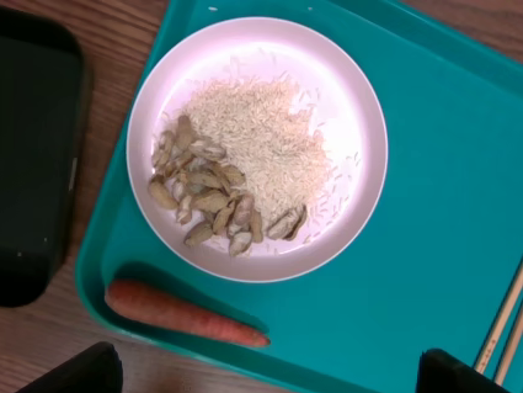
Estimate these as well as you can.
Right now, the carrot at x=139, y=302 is 213 mm from the gripper tips.
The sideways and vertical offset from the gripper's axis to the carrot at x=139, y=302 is 93 mm to the left and 105 mm down.
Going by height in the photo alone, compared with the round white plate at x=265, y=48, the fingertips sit lower.
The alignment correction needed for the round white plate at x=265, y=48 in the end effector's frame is 4 mm to the left and 58 mm up.
